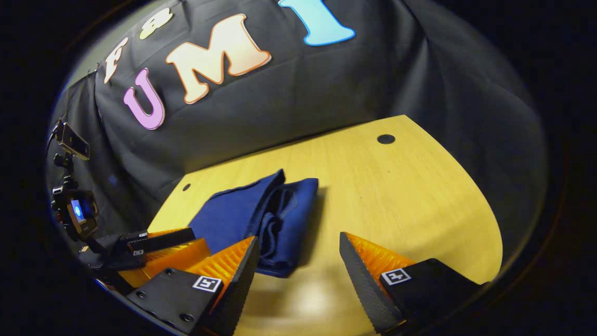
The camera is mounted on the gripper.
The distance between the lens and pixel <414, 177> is 31 cm.
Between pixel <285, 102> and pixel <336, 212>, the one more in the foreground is pixel <336, 212>.
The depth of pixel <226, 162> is 75 cm.
